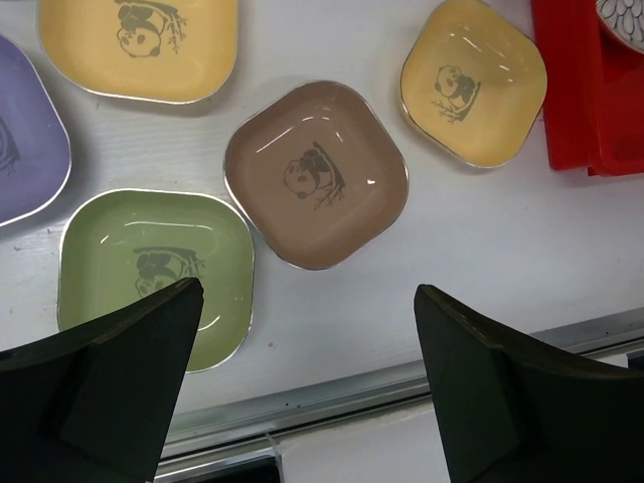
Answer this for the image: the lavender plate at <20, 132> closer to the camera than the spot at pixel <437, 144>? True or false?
True.
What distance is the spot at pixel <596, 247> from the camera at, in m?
0.447
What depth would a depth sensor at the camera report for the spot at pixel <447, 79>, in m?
0.399
